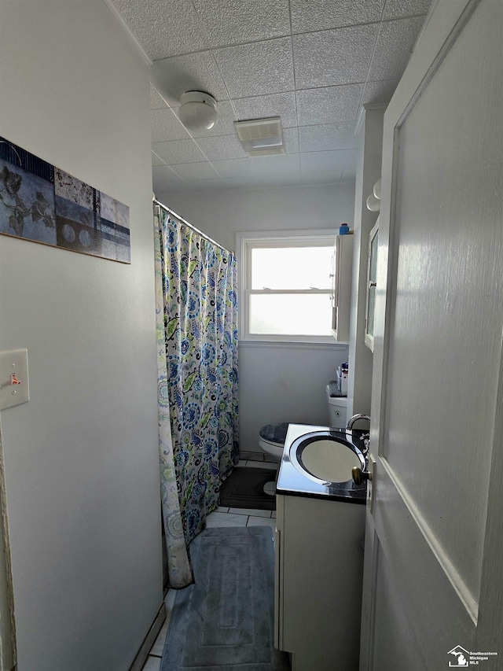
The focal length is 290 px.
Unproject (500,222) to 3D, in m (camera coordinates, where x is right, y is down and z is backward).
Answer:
(0.32, -0.14, -0.37)

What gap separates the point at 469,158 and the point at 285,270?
2.42m

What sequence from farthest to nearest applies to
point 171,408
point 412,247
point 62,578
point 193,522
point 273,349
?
point 273,349, point 193,522, point 171,408, point 62,578, point 412,247

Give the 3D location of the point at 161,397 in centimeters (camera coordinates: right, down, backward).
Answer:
(-43, 30, -140)

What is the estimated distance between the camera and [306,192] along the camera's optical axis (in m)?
2.59

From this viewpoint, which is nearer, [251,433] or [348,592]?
[348,592]

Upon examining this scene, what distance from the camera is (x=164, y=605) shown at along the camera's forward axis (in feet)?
4.74

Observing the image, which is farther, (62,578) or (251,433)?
(251,433)

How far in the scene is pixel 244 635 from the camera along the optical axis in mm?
1326

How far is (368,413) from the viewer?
1722 mm

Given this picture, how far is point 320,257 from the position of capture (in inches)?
108

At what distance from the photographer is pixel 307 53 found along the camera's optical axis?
1.20 metres

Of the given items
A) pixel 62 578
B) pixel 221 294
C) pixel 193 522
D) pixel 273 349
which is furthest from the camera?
pixel 273 349

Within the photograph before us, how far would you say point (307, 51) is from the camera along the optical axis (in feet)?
3.91

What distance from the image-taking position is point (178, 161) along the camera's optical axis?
2145mm

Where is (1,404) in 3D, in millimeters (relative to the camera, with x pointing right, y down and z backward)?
(-546, 151, -643)

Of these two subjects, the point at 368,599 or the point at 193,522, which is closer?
the point at 368,599

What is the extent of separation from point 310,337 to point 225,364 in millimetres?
847

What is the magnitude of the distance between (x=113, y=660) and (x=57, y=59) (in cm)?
190

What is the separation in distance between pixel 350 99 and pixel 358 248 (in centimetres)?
74

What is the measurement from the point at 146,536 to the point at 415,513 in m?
1.15

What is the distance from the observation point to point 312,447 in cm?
153

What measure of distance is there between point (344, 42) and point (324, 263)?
5.53ft
